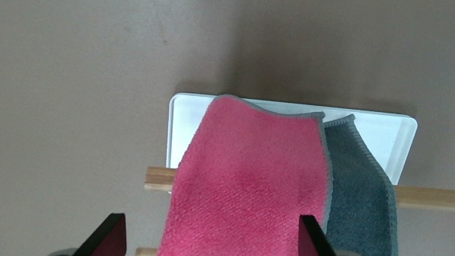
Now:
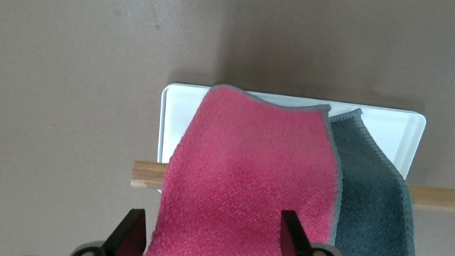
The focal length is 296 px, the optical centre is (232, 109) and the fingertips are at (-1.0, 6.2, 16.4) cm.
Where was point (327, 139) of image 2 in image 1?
[320, 144]
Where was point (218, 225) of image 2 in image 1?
[221, 222]
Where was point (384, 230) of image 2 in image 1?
[370, 226]
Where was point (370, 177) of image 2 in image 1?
[359, 179]
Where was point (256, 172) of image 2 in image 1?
[254, 176]
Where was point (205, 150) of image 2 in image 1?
[210, 156]
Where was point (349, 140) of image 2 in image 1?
[342, 144]
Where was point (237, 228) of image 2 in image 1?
[238, 225]
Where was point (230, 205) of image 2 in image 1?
[232, 205]
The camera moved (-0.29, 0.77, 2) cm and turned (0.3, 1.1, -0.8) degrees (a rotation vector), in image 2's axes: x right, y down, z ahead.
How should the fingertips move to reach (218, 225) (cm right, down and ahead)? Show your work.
Match in image 1: (221, 222)
Lens distortion: small
Corrected for the turn = (221, 222) rotated by (-0.3, -1.1, 0.8) degrees = (214, 224)
Disparity in x = 214 - 218 = -4 px, too small to triangulate
Depth by eye: about 15.1 cm
Right of the camera = (x - centre x) * depth / focal length = (218 - 232) * 15.1 / 296 = -0.7 cm
Down from the camera = (y - centre y) * depth / focal length = (225 - 109) * 15.1 / 296 = 5.9 cm
From the fingertips = (right, down, depth) - fingertips = (-0.7, 5.9, 15.1) - (-1.0, 6.2, 16.4) = (0.3, -0.3, -1.3) cm
Between the fingers? yes
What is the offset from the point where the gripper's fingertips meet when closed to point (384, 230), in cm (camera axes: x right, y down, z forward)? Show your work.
Match in image 1: (370, 226)
Lens distortion: small
Corrected for the turn = (370, 226) rotated by (-0.3, -1.1, 0.8) degrees = (362, 229)
Disparity in x = 362 - 384 = -22 px
Pixels from centre = 362 - 232 = 130 px
Depth = (focal length * move right - pixels from centre * move ahead) / disparity = (296 * (-0.29) - 130 * 2) / (-22) = (-85.84 - 260) / (-22) = -345.84 / (-22) = 15.7 cm
Right of the camera: about 8.2 cm
Down from the camera: about 6.5 cm
From the fingertips = (right, down, depth) - fingertips = (8.2, 6.5, 15.7) - (-1.0, 6.2, 16.4) = (9.2, 0.3, -0.7) cm
Between the fingers? no
